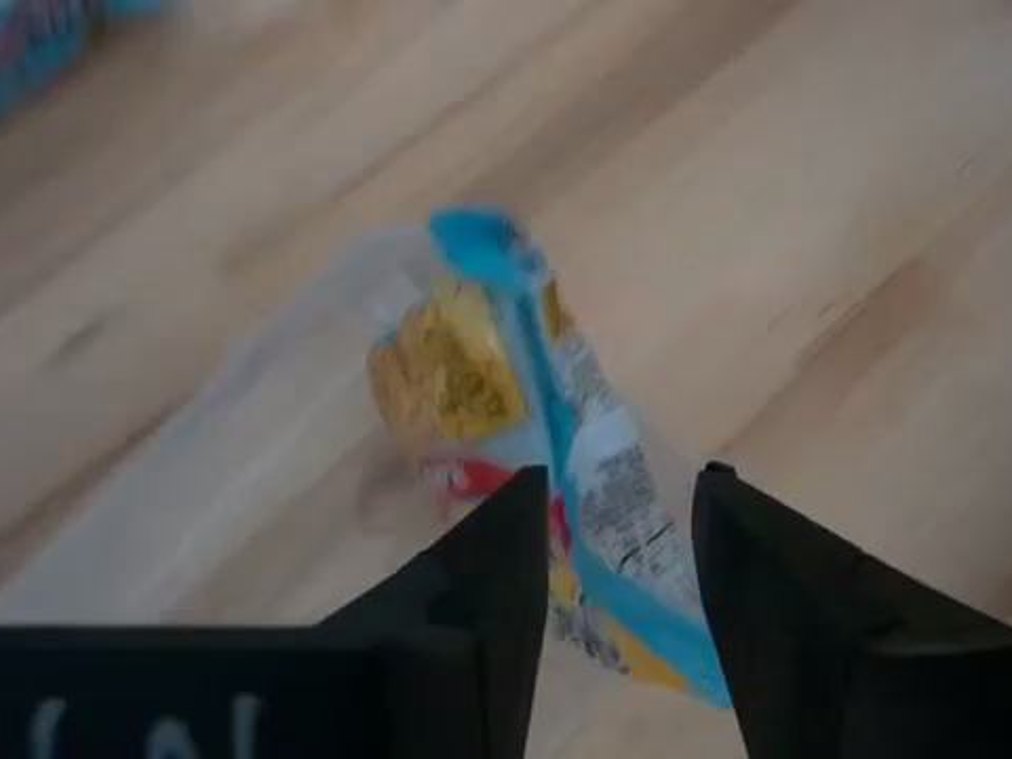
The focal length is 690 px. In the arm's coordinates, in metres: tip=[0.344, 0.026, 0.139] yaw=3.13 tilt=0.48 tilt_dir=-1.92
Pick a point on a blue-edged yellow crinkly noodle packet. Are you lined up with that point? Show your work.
Blue-edged yellow crinkly noodle packet: at (492, 391)
Where the gripper would land: (594, 494)
Error right in the picture ≈ -0.021 m
Error up in the picture ≈ 0.022 m
Picture right, in the arm's axes = (cos(yaw), sin(yaw)) = (cos(3.13), sin(3.13)) = (-1.000, 0.012)
Picture up, in the arm's axes = (-sin(yaw), cos(yaw)) = (-0.012, -1.000)
Move = error right × picture right + error up × picture up = -0.021 × (-1.000, 0.012) + 0.022 × (-0.012, -1.000) = (0.021, -0.022) m
Goal = tip + move = (0.344, 0.026) + (0.021, -0.022) = (0.365, 0.004) m
Distance to move = √(0.021² + (-0.022)²) = 0.030 m
Lined up (within 0.02 m)? 0.030 ≥ 0.02, so no
